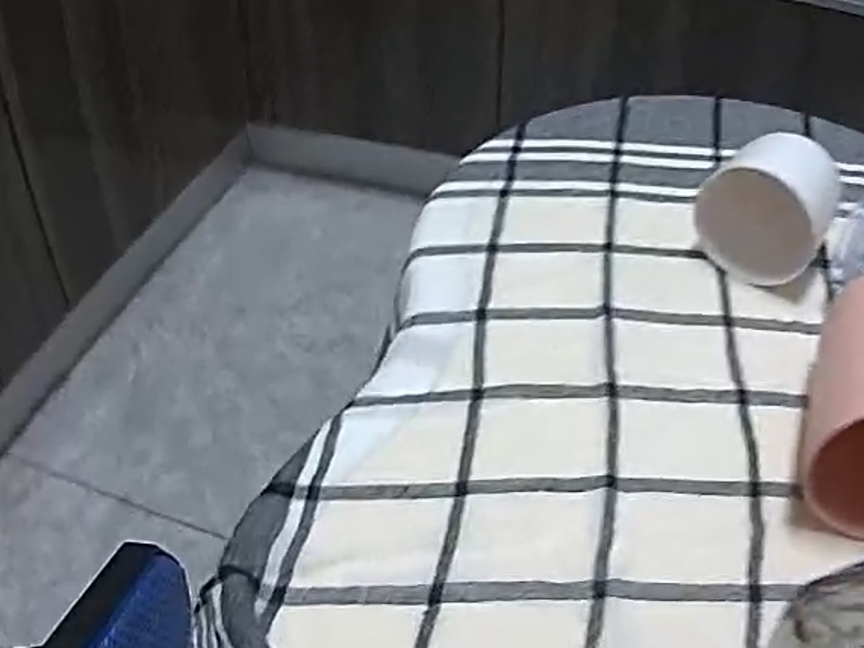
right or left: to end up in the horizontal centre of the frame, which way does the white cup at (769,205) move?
Left.

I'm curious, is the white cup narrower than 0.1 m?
Yes.

